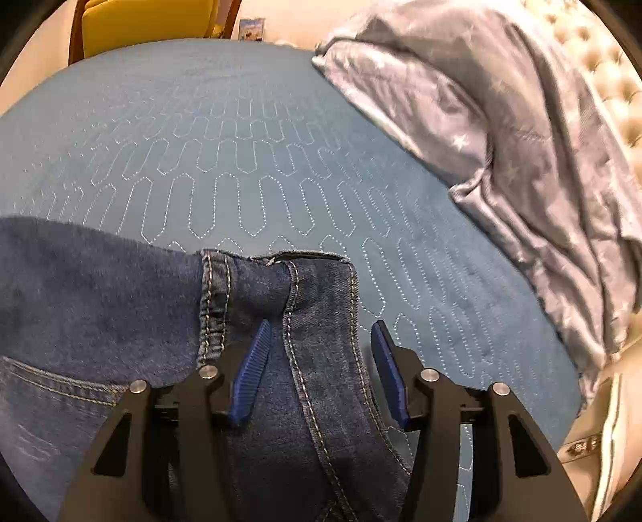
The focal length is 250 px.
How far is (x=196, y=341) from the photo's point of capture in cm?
9.2

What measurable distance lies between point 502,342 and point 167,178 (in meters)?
0.339

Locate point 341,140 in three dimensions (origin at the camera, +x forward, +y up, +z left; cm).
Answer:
(29.7, 16.9, -2.4)

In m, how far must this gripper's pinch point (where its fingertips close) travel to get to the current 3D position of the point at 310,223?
0.089

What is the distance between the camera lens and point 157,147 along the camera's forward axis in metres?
0.180

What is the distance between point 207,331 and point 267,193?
0.127m

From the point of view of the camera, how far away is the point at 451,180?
1.052 ft

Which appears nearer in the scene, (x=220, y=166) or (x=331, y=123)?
(x=220, y=166)

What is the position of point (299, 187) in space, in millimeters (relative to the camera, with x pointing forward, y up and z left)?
(206, 70, 20)

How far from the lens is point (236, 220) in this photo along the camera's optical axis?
0.160m

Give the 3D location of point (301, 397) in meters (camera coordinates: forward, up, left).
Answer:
(0.092, -0.054, 0.009)

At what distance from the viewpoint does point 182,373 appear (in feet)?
0.280

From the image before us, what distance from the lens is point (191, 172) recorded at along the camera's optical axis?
0.174m

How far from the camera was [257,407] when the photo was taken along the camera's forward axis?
3.32 inches

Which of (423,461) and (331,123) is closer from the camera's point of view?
(423,461)

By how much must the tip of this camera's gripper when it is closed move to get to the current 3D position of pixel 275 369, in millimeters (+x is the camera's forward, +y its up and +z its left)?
(-34, -6, 21)

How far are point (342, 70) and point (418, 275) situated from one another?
1.908 feet

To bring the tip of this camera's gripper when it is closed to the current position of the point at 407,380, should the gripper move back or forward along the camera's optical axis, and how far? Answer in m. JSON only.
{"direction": "back", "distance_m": 0.054}

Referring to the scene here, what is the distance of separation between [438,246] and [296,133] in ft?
0.686

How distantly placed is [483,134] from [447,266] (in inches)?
8.69

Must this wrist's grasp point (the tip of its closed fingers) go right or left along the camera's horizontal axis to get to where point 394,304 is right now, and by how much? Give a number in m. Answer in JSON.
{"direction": "right", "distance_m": 0.049}

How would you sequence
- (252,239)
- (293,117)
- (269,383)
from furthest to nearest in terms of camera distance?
(293,117) > (252,239) > (269,383)

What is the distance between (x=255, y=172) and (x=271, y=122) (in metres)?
0.122

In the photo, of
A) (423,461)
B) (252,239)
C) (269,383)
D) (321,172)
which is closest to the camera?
(423,461)

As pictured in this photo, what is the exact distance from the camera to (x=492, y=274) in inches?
9.74

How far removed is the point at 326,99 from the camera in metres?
0.405

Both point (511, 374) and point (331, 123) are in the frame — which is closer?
point (511, 374)
